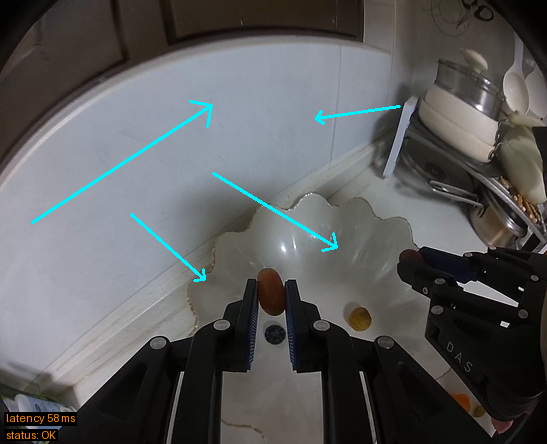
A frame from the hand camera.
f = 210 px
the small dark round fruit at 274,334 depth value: 20 cm
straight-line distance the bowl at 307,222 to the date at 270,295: 16 cm
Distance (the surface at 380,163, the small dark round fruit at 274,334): 41 cm
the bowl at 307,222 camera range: 26 cm
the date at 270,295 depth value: 11 cm
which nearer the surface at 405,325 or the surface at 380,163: The surface at 405,325
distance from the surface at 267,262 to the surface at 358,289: 12 cm
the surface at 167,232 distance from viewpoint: 18 cm
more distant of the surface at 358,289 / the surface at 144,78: The surface at 358,289
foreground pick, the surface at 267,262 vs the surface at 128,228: The surface at 128,228
